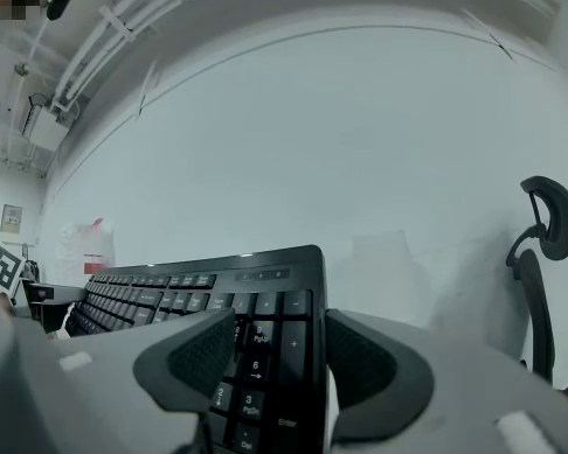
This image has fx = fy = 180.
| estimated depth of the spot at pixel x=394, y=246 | 0.32 m. |
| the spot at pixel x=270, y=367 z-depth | 0.09 m. |
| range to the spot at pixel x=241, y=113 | 0.64 m. |
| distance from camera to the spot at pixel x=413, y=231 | 0.44 m. |
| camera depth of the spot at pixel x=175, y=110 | 0.77 m. |
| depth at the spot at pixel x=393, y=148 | 0.49 m. |
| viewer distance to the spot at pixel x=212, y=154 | 0.65 m. |
